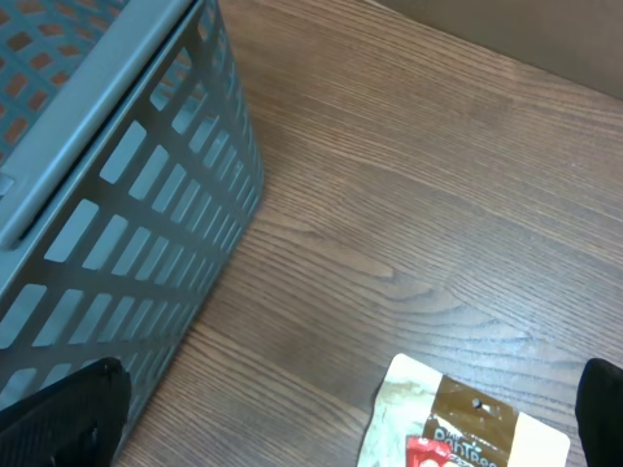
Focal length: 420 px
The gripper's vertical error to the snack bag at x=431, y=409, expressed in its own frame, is 212mm down.
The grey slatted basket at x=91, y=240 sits 136mm from the gripper's fingertips.
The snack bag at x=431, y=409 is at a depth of 349mm.
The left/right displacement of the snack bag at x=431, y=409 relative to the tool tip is 69mm right.
